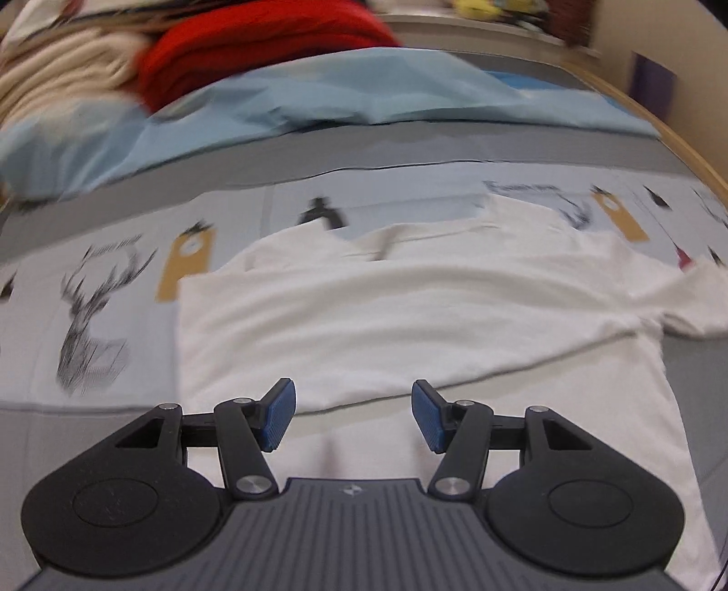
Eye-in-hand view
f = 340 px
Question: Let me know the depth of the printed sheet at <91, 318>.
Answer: Looking through the camera, the printed sheet at <91, 318> is about 332mm away.

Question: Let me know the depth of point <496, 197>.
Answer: Looking through the camera, point <496, 197> is about 418mm away.

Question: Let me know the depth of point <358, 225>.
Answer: Looking through the camera, point <358, 225> is about 393mm away.

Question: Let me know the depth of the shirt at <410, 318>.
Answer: Looking through the camera, the shirt at <410, 318> is about 313mm away.

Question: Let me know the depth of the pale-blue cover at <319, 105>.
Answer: Looking through the camera, the pale-blue cover at <319, 105> is about 535mm away.

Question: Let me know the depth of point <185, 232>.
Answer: Looking through the camera, point <185, 232> is about 409mm away.

